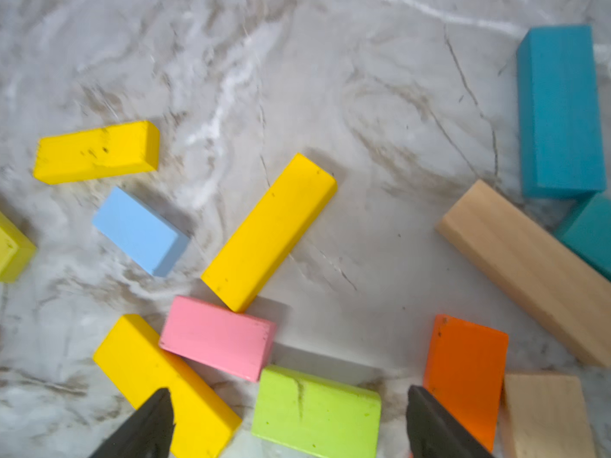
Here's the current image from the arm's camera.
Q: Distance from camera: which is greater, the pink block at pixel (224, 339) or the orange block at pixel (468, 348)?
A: The pink block.
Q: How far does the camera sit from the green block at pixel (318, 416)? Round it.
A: 14 cm.
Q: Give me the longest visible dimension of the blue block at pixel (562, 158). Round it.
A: 9 cm.
